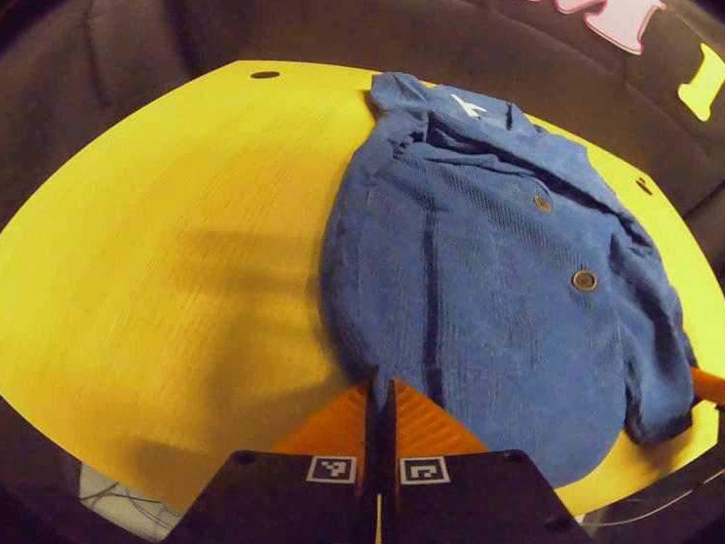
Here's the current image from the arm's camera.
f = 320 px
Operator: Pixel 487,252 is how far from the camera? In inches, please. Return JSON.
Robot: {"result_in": 8.4}
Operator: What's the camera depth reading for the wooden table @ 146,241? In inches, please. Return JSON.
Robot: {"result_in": 7.6}
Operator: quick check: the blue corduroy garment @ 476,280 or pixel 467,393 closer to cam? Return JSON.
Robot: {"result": "pixel 467,393"}
